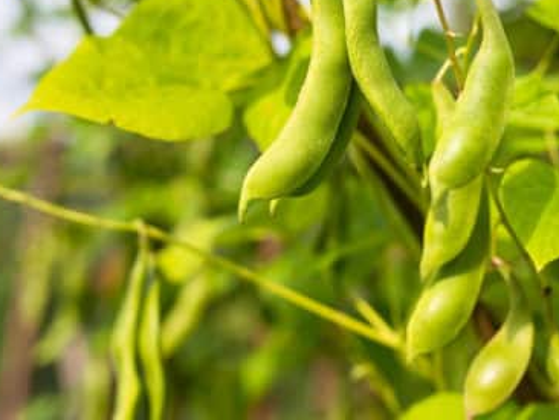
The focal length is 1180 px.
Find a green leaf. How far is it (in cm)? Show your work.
Position in the image: (162, 67)
Opposite edges: (22, 110), (260, 37)
Size in the image = √((260 − 22)² + (110 − 37)²) = 249 px
Real size ≈ 9.3 cm
Distance from the camera = focal length × real size ÷ size in the image = 1180 × 9.3 ÷ 249 = 44.1 cm
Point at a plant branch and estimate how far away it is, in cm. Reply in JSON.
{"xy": [199, 251], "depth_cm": 47.1}
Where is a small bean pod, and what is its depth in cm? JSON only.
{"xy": [315, 89], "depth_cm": 37.0}
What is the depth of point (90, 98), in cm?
42.0
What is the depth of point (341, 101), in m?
0.372
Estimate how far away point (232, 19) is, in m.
0.455
